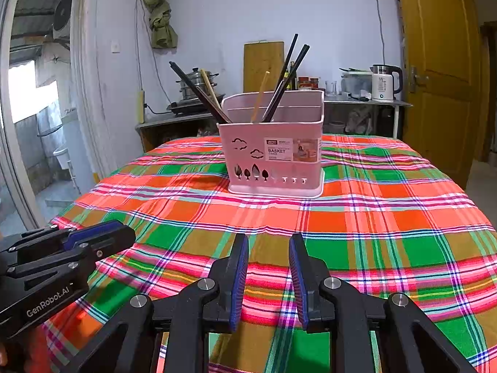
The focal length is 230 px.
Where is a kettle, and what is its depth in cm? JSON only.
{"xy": [382, 79], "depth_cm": 111.4}
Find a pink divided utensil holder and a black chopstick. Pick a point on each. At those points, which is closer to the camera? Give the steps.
Pink divided utensil holder: pixel (275, 158), depth ≈ 30.5 cm
Black chopstick: pixel (277, 97), depth ≈ 26.5 cm
Compare the depths: 26.5 < 30.5
Closer to the camera: black chopstick
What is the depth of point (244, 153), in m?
0.32
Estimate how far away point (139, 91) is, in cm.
130.1
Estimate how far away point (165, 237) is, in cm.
25.6
